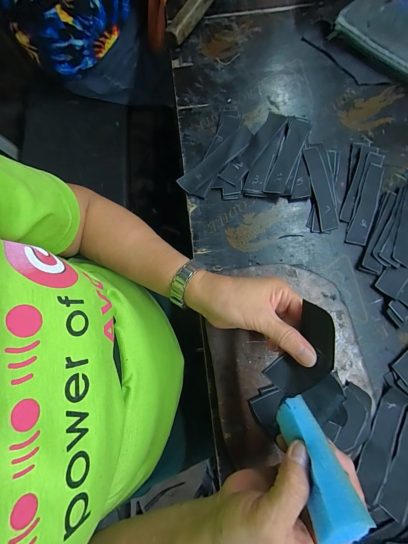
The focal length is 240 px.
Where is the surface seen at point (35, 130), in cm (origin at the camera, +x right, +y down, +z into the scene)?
(-46.3, -39.0, 65.5)

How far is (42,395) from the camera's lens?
16.4 cm

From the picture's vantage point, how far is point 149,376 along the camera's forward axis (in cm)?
28.0

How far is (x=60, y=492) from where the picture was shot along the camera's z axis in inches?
6.21

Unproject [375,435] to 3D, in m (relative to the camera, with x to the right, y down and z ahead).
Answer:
(0.199, 0.190, 0.276)

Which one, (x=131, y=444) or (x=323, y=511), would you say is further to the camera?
(x=131, y=444)

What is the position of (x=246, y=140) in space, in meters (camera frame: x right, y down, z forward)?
(0.063, -0.195, 0.353)

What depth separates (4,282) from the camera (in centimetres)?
16.0

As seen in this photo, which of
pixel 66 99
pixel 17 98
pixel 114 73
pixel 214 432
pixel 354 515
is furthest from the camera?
pixel 17 98

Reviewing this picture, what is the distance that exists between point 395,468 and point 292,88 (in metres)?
0.525

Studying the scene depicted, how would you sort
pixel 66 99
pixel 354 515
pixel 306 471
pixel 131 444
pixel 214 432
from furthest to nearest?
pixel 66 99, pixel 214 432, pixel 131 444, pixel 306 471, pixel 354 515

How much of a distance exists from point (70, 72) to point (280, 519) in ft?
2.847

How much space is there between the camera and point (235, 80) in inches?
15.10

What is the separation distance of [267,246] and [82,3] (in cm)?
67.0

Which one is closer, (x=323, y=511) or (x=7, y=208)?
(x=323, y=511)

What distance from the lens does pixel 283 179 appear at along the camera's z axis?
1.091 ft

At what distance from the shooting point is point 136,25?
55.4cm

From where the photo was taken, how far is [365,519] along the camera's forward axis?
0.147 meters

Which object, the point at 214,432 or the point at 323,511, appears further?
the point at 214,432

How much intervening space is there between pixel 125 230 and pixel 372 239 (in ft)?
1.050

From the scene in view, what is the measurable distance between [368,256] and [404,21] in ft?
1.210

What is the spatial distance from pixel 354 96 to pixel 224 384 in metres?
0.462

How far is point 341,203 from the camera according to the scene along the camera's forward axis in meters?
0.335
